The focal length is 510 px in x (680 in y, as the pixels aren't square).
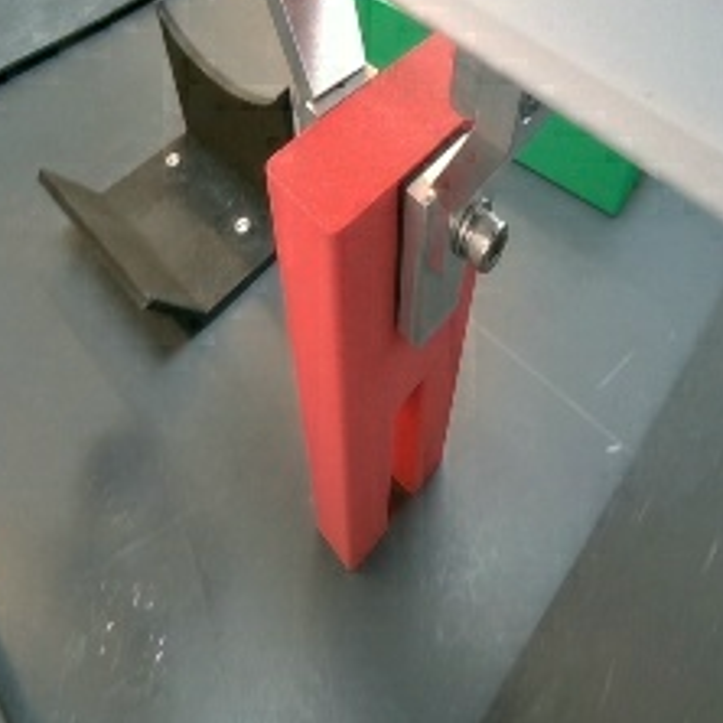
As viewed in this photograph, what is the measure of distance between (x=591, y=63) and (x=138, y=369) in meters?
0.264

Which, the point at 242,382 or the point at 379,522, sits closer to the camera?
the point at 379,522

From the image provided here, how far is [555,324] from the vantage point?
0.933 ft

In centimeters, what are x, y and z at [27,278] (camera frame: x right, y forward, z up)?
(-20.8, 31.5, 3.9)

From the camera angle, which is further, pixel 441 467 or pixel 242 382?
pixel 242 382

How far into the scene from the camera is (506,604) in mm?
215

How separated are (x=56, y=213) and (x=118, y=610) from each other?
224 mm

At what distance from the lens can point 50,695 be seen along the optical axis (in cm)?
20.5

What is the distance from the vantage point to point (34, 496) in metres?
0.246

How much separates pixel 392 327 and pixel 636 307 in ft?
0.674

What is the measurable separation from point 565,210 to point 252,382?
214 millimetres

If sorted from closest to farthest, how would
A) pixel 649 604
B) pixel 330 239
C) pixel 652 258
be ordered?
1. pixel 330 239
2. pixel 649 604
3. pixel 652 258

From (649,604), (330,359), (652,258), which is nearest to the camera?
(330,359)

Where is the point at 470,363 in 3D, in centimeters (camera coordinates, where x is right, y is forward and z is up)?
(5.9, 27.4, -0.1)

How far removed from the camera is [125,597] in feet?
0.729

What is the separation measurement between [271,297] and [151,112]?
186mm

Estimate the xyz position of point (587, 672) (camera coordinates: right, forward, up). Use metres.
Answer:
(0.079, 0.174, -0.081)

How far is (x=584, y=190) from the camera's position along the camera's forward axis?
0.326m

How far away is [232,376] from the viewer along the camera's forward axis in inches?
10.84

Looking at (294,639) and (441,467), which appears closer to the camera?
(294,639)

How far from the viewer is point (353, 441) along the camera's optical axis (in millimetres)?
165

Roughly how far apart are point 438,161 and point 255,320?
0.633 feet

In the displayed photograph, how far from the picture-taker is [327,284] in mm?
119
